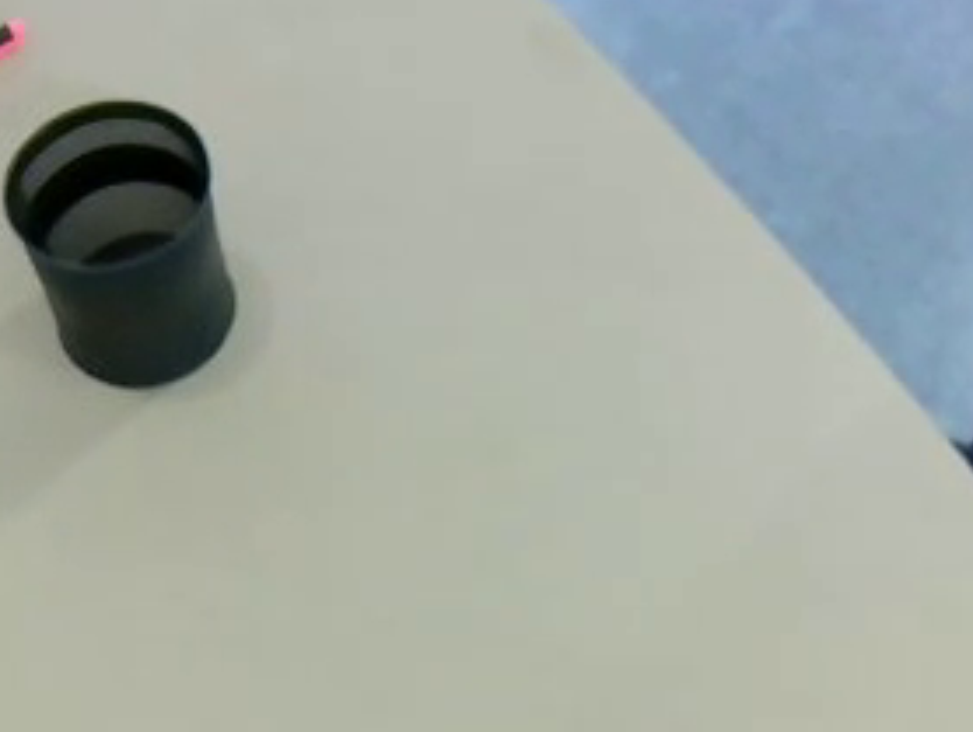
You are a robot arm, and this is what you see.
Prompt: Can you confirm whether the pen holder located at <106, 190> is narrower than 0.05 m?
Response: no

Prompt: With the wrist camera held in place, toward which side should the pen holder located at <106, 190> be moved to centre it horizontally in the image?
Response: right

